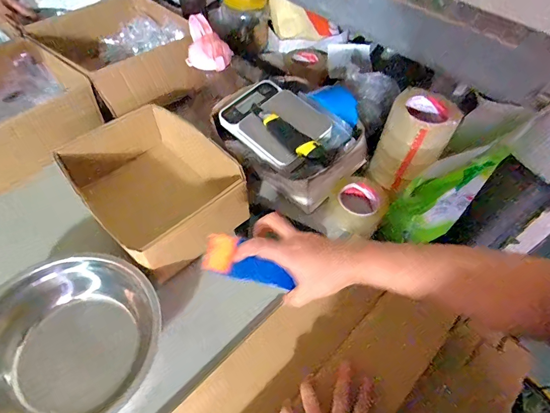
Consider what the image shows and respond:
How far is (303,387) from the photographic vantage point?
46.9 cm

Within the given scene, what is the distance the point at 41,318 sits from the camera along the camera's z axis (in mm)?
537

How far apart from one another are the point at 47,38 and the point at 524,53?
1.090 meters

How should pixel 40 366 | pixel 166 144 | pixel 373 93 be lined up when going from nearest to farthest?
pixel 40 366 < pixel 166 144 < pixel 373 93

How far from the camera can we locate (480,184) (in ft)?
2.190

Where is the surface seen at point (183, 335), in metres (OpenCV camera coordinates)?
(-0.156, 0.220, 0.616)

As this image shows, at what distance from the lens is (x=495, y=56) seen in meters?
0.535

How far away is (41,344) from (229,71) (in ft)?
2.426

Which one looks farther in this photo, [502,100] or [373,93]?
[373,93]

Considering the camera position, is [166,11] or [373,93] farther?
[166,11]

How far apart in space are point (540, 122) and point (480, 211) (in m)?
0.226

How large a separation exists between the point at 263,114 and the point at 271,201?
170 millimetres

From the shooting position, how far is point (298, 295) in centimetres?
42.7

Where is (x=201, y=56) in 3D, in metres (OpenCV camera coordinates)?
(-0.154, -0.313, 0.755)

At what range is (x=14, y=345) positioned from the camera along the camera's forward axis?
0.499 meters

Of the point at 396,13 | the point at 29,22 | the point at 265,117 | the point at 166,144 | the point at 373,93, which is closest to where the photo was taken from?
the point at 396,13

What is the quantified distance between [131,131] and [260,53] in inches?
17.88

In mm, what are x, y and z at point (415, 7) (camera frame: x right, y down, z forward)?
(222, -313, 569)

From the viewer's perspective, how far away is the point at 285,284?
0.431 m

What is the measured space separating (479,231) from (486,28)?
0.395 meters

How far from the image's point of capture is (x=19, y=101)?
0.818 m

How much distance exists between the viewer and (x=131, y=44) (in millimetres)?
979

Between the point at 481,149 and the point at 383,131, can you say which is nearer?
the point at 481,149
